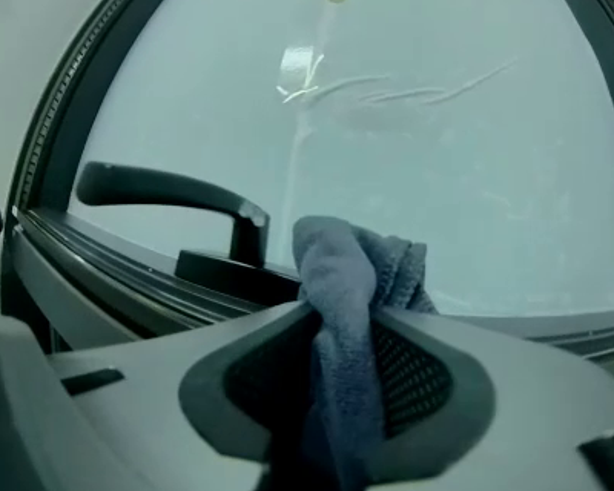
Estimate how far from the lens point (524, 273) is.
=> I'd estimate 5.9 in.
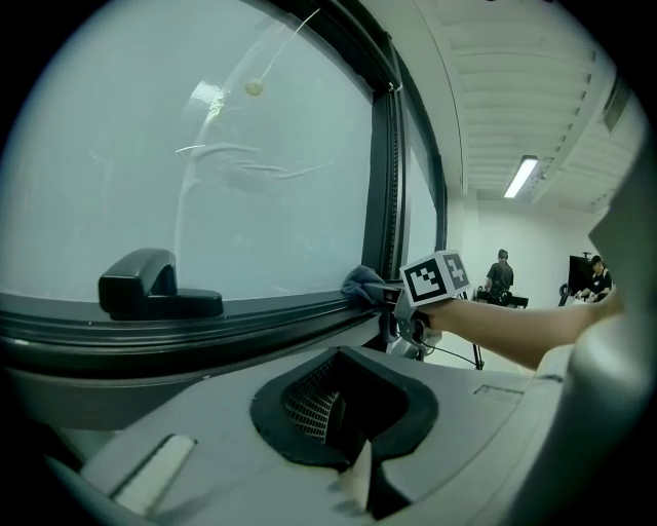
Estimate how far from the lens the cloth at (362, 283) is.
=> I'd estimate 13.3 in.
